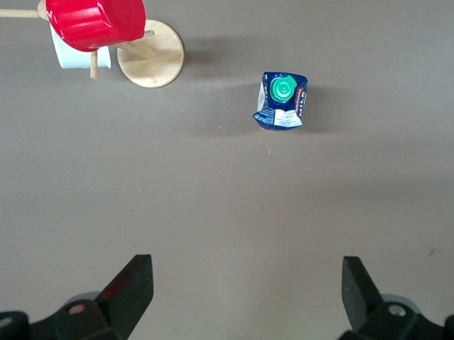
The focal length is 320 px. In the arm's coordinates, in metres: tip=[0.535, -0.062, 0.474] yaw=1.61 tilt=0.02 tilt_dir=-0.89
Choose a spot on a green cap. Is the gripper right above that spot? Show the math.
Green cap: at (284, 85)
Spot straight below the gripper: (267, 160)
Offset right in the picture ≈ 0.031 m
Offset up in the picture ≈ 0.125 m
Picture right, in the arm's axes = (cos(yaw), sin(yaw)) = (cos(1.61), sin(1.61)) = (-0.039, 0.999)
Picture up, in the arm's axes = (-sin(yaw), cos(yaw)) = (-0.999, -0.039)
Move = offset right × picture right + offset up × picture up = 0.031 × (-0.039, 0.999) + 0.125 × (-0.999, -0.039) = (-0.126, 0.026) m
Target = tip + move = (0.535, -0.062) + (-0.126, 0.026) = (0.409, -0.036) m
Distance to move = √((-0.126)² + 0.026²) = 0.129 m
Lined up (within 0.02 m)? 0.129 ≥ 0.02, so no
